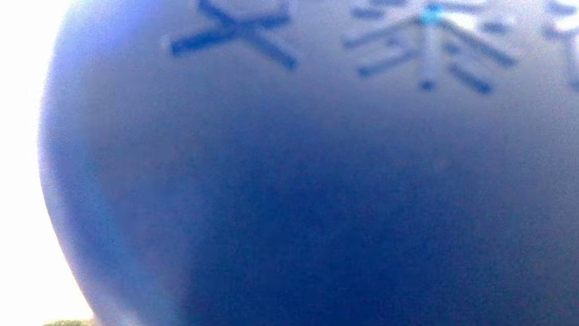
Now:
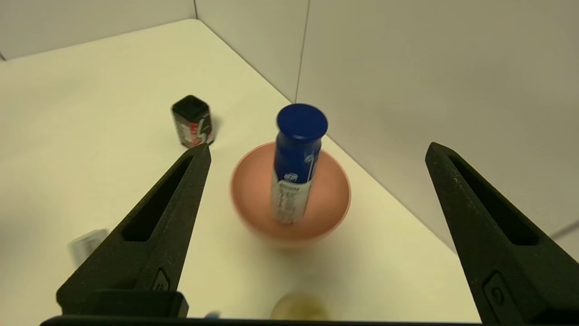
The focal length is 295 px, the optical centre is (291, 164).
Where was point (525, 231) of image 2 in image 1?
on the gripper
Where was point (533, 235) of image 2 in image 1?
on the gripper
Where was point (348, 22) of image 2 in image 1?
out of view
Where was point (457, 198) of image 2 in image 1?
on the gripper
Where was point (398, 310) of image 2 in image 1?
out of view
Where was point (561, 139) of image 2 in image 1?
out of view
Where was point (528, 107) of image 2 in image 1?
out of view
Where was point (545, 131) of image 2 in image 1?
out of view
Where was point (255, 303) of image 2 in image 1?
out of view
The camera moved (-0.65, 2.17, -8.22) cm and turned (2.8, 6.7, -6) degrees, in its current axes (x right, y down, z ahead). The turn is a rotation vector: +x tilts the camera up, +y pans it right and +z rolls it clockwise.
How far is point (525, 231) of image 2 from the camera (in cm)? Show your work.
Same point in image 1: it moves with the camera, so can't triangulate
Depth ≈ 7.7 cm
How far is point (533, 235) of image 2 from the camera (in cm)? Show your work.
Same point in image 1: it moves with the camera, so can't triangulate
Depth ≈ 7.5 cm
